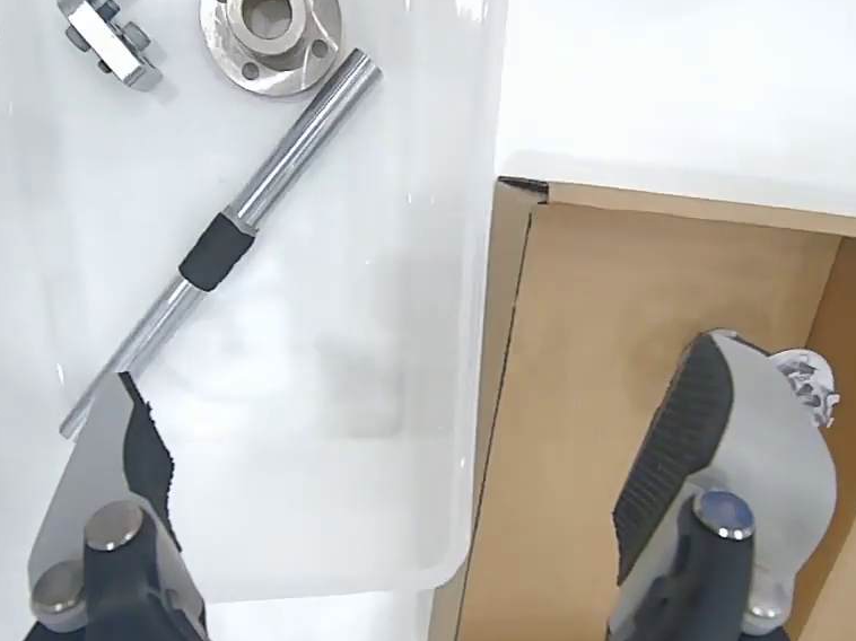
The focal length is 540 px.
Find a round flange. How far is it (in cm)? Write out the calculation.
Pixel: (269, 6)
Opposite edges: (200, 19), (340, 19)
Apparent span = 340 - 200 = 140 px
Real span ≈ 5.8 cm
Depth = focal length * real span / apparent span = 540 * 5.8 / 140 = 22.4 cm
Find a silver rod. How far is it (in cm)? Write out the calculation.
Pixel: (359, 71)
Opposite edges: (236, 220), (370, 58)
Apparent span = sqrt((370 - 236)^2 + (220 - 58)^2) = 210 px
Real span ≈ 9.4 cm
Depth = focal length * real span / apparent span = 540 * 9.4 / 210 = 24.2 cm
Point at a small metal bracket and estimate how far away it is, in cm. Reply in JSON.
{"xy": [118, 46], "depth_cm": 21.3}
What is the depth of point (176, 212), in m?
0.249
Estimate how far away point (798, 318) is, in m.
0.309
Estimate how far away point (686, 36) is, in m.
0.257
